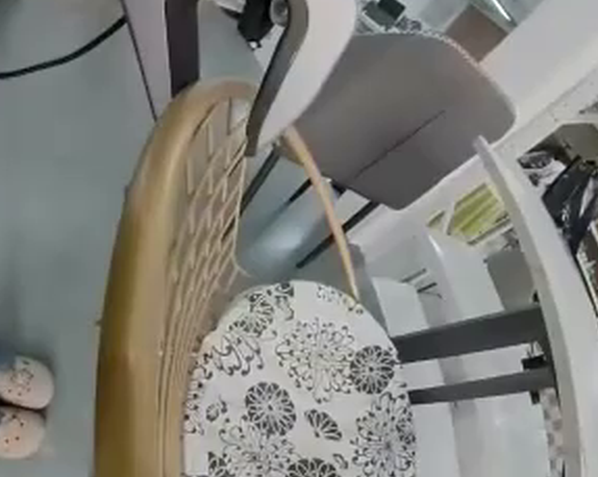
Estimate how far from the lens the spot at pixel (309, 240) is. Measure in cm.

About 137.0 cm

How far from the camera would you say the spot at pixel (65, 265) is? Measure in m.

About 0.769 m

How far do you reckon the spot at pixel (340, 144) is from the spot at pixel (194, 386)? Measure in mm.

About 603 mm

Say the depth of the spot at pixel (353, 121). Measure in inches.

About 27.3 in

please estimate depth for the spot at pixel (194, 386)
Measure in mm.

About 301 mm

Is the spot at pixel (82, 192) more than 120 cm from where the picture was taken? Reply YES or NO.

NO

